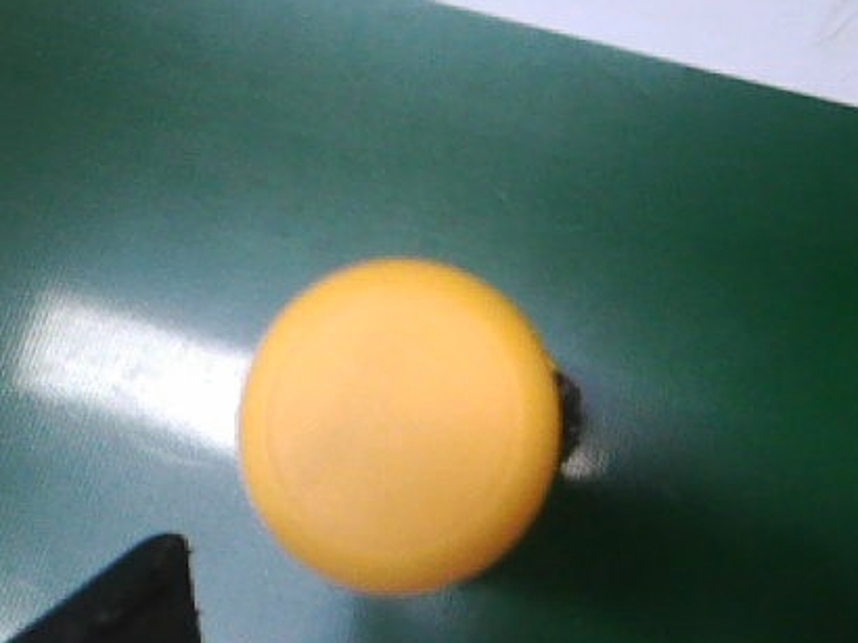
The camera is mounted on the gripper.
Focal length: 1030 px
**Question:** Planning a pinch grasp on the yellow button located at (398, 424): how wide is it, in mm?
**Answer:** 35 mm

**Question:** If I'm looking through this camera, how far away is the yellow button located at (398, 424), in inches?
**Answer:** 4.3 in

